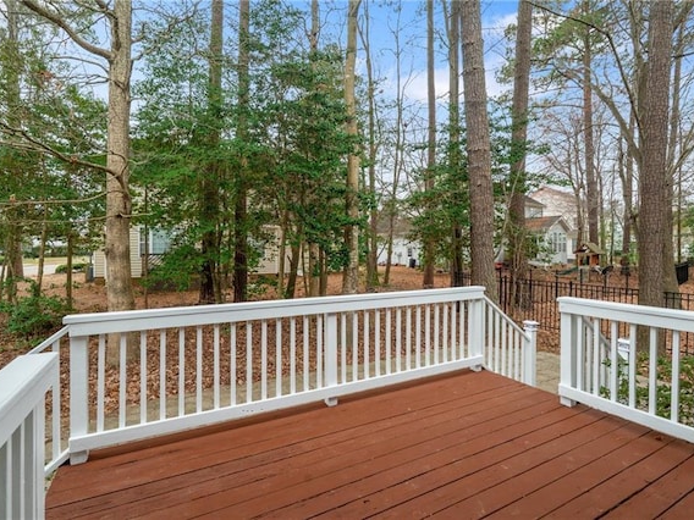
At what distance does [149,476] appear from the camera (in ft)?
6.74

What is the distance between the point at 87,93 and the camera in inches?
252

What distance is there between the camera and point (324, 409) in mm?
2954

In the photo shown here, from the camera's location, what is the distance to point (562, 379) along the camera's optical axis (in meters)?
3.08

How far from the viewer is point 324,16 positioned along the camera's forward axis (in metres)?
6.98

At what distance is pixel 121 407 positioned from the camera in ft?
7.51

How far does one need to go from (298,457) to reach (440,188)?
6386mm

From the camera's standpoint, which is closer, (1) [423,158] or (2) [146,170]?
(2) [146,170]

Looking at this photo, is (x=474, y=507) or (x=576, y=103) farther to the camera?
(x=576, y=103)

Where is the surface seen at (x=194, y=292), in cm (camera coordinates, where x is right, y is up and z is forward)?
(-437, -93, 1100)

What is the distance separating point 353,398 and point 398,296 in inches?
36.4

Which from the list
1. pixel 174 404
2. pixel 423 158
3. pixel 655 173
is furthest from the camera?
pixel 423 158

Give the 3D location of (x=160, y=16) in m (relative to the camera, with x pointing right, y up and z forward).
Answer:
(-2.39, 3.12, 4.89)

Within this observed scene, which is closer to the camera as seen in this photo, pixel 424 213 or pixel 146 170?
pixel 146 170

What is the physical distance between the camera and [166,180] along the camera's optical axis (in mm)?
5593

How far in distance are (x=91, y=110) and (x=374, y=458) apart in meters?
6.47

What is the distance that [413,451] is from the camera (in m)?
2.35

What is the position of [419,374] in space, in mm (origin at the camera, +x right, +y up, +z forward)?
(645, -1017, 3474)

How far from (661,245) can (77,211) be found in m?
8.92

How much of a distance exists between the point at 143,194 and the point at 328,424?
5873mm

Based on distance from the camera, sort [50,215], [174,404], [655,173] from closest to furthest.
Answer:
[174,404] < [655,173] < [50,215]

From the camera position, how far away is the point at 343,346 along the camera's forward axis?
3.05m

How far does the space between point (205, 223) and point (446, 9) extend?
8724 mm
